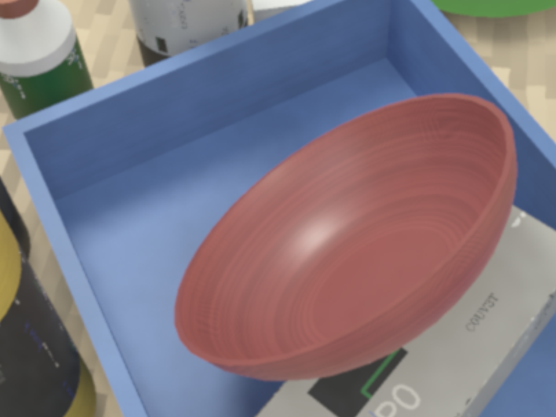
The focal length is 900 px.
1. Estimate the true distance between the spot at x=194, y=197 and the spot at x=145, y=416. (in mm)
Best guess: 179 mm.
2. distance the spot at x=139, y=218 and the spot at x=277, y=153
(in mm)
They're about 96 mm apart.
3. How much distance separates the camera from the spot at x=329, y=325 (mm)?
I'd estimate 425 mm.
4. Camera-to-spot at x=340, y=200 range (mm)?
Somewhere near 484 mm.
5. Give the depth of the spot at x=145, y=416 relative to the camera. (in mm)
About 409 mm.
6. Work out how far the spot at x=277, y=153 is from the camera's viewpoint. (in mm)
Estimated at 571 mm.
